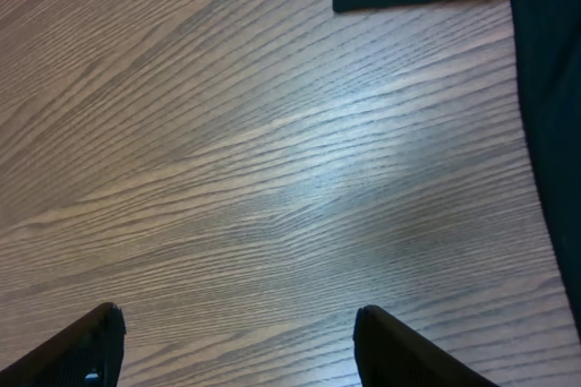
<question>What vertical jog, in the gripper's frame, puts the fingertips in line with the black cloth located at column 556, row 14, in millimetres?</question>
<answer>Up by 76 mm.</answer>
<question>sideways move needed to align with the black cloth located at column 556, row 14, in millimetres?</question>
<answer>Right by 193 mm.</answer>
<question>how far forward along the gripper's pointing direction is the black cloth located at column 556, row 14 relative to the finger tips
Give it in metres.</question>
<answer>Roughly 0.176 m.</answer>
